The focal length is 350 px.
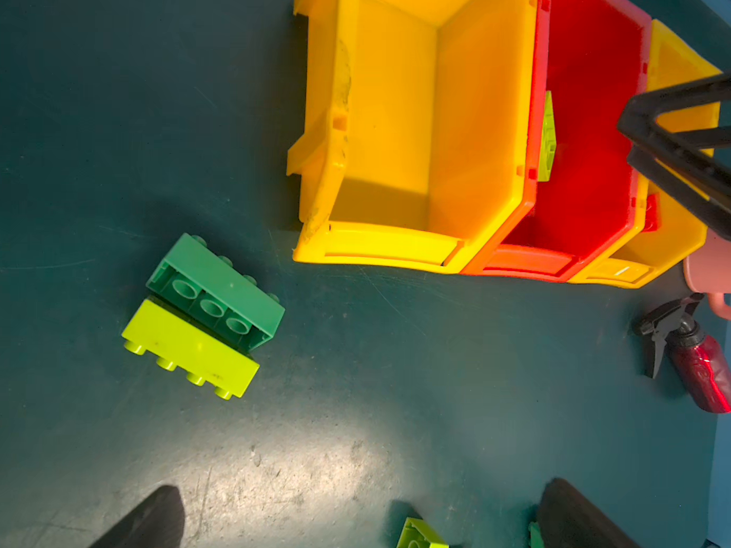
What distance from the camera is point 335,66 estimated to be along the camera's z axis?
0.507ft

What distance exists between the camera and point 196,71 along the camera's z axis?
0.198 metres

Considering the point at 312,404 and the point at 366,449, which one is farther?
the point at 366,449

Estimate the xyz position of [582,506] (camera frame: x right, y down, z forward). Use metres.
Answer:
(0.048, 0.049, 0.079)

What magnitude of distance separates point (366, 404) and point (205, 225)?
0.159 m

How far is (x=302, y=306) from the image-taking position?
23.3cm

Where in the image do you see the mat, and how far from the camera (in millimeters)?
(22, 167), 165 millimeters

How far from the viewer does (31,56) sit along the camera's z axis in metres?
0.166

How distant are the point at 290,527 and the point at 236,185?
8.36 inches

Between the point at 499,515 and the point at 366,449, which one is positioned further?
the point at 499,515

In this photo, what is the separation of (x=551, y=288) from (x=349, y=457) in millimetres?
244

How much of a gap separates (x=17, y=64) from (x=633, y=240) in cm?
45.7

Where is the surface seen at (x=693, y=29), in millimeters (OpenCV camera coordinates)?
(403, -280, 450)

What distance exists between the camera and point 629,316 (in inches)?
16.60

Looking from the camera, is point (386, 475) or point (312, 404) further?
point (386, 475)

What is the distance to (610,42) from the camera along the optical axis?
0.898 feet

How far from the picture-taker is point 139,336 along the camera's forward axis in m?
0.165

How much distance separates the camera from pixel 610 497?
1.388ft
